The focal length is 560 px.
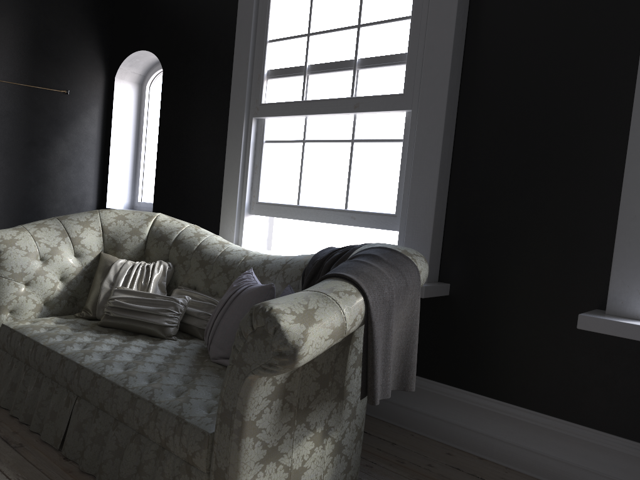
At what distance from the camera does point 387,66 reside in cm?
343

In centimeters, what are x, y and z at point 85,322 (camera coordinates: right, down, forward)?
(-142, 50, 337)

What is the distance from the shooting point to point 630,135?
2515 mm

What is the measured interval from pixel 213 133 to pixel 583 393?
3316mm

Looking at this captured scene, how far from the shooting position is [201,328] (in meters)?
3.20

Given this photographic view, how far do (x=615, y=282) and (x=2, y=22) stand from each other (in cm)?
517

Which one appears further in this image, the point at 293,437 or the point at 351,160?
the point at 351,160

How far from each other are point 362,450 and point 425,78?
2.10 meters

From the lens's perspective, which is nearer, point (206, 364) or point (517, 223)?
point (206, 364)

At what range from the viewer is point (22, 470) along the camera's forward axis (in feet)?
7.99

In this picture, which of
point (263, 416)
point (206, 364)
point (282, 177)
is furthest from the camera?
point (282, 177)

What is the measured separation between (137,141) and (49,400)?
142 inches

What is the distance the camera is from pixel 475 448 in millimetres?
3049

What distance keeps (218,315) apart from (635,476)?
2138 millimetres

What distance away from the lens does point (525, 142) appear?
2.96 m

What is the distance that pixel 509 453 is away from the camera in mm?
2927

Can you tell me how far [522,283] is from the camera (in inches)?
116

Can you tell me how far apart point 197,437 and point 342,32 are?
2705mm

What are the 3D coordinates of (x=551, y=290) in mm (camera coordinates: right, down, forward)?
(1188, 261, 2853)

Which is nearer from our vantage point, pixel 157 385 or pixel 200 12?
pixel 157 385

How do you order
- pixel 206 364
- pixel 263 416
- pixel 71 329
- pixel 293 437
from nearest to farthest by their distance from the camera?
pixel 263 416
pixel 293 437
pixel 206 364
pixel 71 329

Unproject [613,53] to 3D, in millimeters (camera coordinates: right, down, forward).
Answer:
(1416, -897, 2695)

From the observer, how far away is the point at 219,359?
2772 mm
